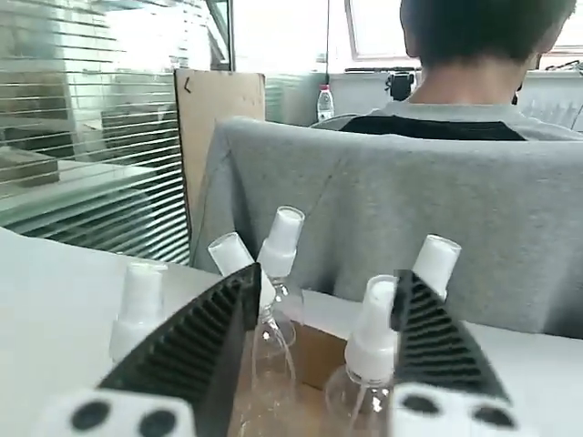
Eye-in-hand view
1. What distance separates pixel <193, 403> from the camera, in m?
0.080m
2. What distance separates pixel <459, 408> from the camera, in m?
0.075m
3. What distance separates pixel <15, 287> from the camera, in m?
0.467m
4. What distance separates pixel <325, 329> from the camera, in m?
0.400m
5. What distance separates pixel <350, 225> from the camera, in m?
0.420m
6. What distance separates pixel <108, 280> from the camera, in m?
0.480m
